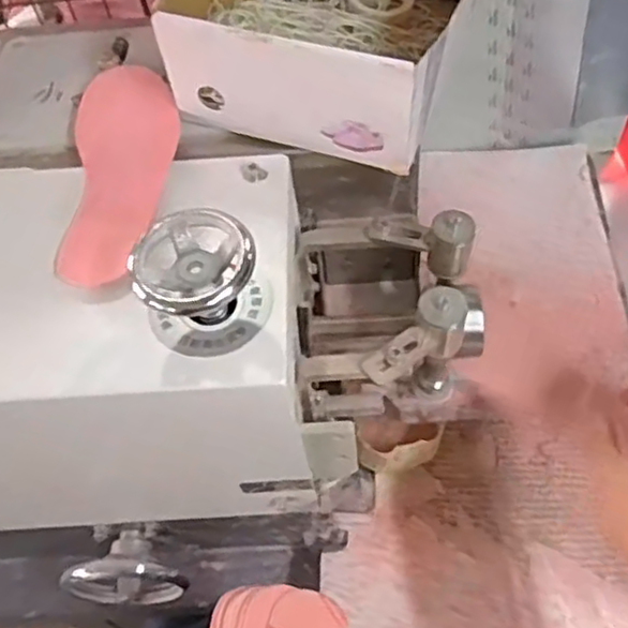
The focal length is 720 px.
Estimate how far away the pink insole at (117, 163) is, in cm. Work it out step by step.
Edge pixels: (136, 65), (105, 285)
Actual size ≈ 14.9 cm
Size in the image = √((136 − 105)² + (285 − 65)²) = 222 px
Distance from the camera = focal length × actual size / size in the image = 720 × 14.9 / 222 = 48.3 cm
